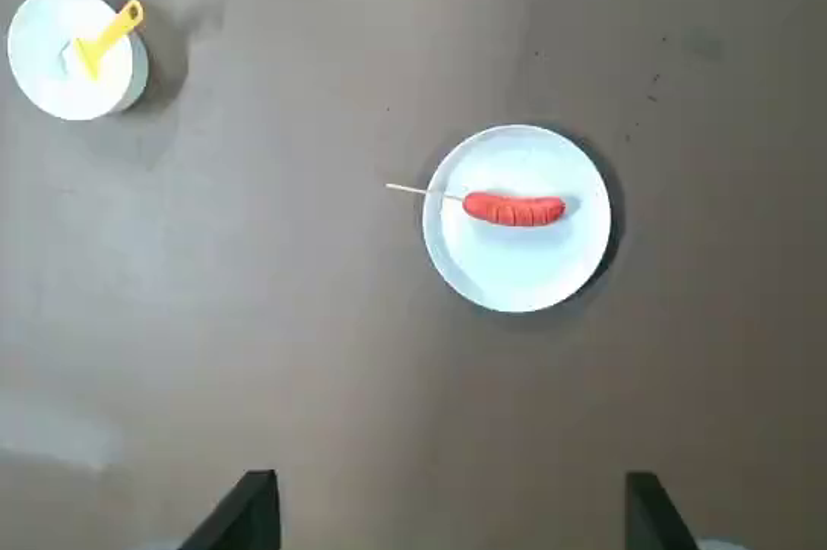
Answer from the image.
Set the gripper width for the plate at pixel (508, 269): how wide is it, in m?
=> 0.185m
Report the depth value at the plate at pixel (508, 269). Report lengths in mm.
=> 602mm
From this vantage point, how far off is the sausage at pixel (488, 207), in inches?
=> 22.2in
